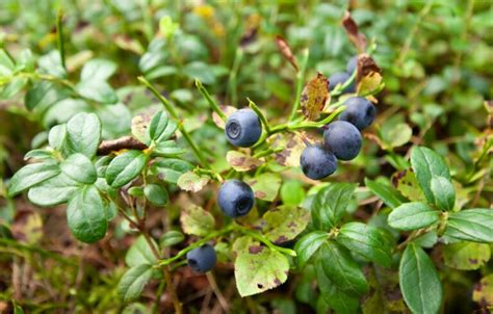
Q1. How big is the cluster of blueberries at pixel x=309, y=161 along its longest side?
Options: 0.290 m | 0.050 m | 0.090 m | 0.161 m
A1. 0.050 m

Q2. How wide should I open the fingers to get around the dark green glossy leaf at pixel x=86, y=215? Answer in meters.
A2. 0.008 m

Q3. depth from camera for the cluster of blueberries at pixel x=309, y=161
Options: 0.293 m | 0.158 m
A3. 0.158 m

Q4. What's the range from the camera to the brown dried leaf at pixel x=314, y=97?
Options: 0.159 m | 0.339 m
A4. 0.159 m

